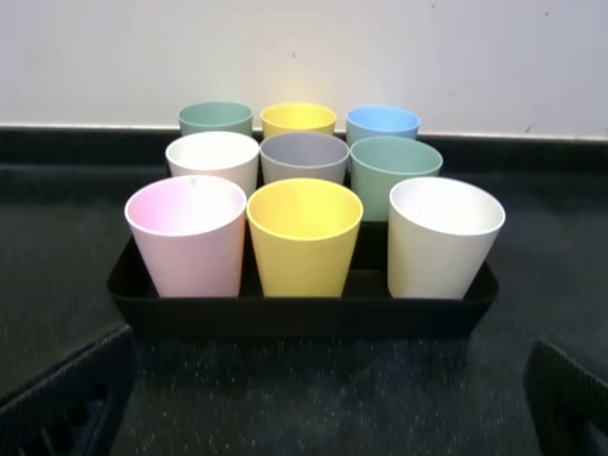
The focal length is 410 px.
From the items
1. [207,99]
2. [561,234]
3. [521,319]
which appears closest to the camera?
[521,319]

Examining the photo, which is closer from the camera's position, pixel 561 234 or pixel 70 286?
pixel 70 286

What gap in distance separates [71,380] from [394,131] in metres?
0.354

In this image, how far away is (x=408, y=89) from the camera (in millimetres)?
455

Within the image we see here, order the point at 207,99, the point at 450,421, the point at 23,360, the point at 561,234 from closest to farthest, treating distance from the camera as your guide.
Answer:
1. the point at 450,421
2. the point at 23,360
3. the point at 561,234
4. the point at 207,99

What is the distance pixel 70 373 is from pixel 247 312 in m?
0.186

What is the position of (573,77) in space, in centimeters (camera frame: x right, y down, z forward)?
(30.3, -16.9, 45.4)

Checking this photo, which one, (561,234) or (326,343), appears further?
(561,234)

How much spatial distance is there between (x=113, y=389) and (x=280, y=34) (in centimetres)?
40.9

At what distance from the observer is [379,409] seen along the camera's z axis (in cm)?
24.1

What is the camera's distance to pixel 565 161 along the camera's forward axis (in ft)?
1.613

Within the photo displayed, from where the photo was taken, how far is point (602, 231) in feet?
1.360

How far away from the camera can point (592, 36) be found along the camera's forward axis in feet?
1.421

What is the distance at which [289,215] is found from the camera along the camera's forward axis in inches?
11.68

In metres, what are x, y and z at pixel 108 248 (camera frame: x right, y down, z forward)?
(-0.171, 0.018, 0.361)

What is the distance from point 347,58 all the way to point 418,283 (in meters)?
0.275

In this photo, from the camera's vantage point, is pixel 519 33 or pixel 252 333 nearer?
pixel 252 333

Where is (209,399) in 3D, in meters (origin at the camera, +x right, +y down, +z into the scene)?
(-0.056, 0.102, 0.243)

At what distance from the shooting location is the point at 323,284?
10.15 inches

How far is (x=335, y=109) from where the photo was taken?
18.26 inches

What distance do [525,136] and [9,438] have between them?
54.2cm

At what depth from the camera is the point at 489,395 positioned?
25.0cm

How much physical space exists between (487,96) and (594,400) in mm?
456
